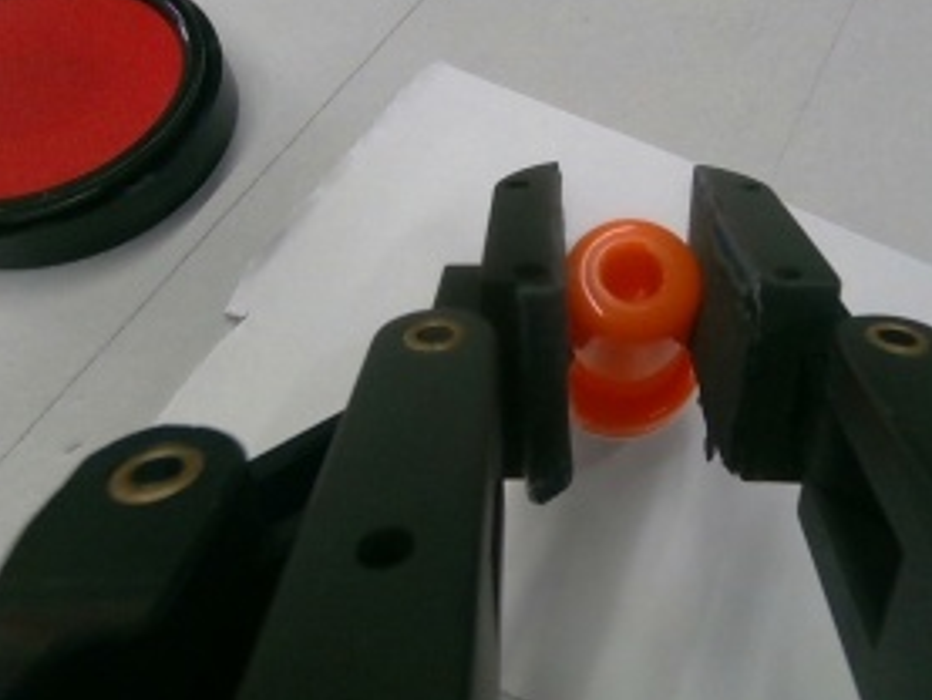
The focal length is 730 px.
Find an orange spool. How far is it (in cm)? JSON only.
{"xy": [630, 267], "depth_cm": 9.9}
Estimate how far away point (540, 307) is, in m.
0.075
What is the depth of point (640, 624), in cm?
11.2
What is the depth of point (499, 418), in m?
0.070
